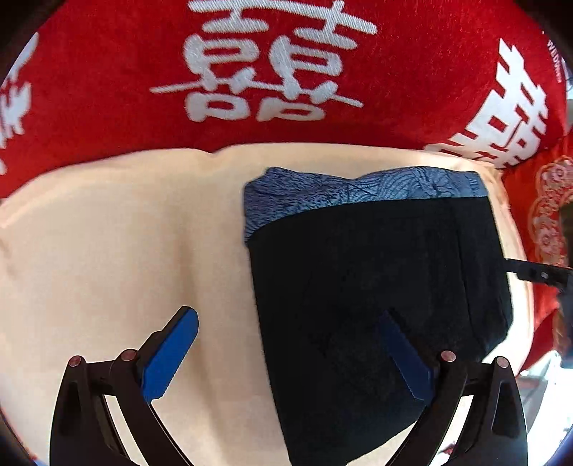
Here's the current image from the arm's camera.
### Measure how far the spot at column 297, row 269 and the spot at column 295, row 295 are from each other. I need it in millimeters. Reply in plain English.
The distance is about 14 millimeters.

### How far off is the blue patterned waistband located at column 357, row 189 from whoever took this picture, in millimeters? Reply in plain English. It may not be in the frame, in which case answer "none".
The camera is 130 millimeters from the blue patterned waistband located at column 357, row 189.

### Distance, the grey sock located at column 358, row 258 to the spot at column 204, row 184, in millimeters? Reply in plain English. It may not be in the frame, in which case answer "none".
none

